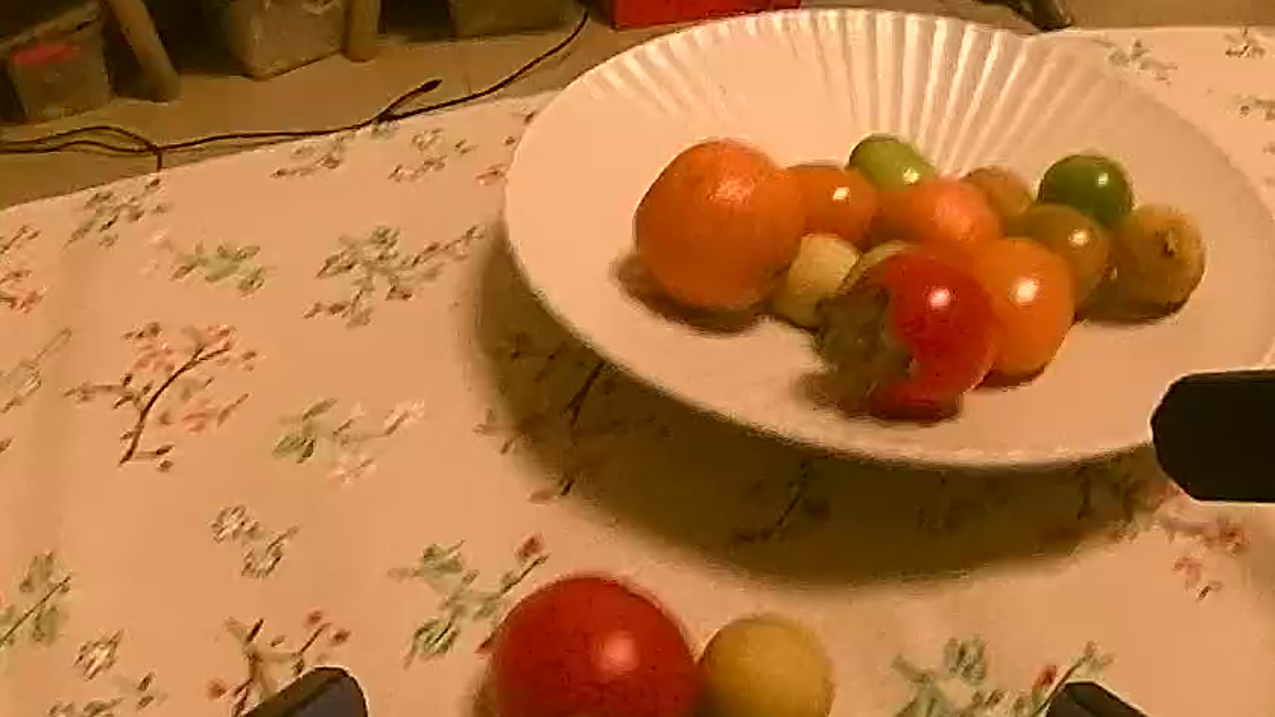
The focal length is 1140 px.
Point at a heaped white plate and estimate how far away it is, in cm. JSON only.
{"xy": [795, 85], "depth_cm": 35.4}
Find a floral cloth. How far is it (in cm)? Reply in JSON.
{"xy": [35, 482], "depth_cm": 25.9}
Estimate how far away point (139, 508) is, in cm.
25.6
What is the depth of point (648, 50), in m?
0.34
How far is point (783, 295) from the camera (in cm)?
29.3
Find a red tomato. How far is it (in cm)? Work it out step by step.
Location: (591, 675)
Opposite edges: (491, 655), (695, 700)
Apparent size = sqrt((695 - 491)^2 + (700 - 655)^2) = 209 px
True size: about 3.8 cm
Depth = focal length * true size / apparent size = 1140 * 3.8 / 209 = 20.7 cm
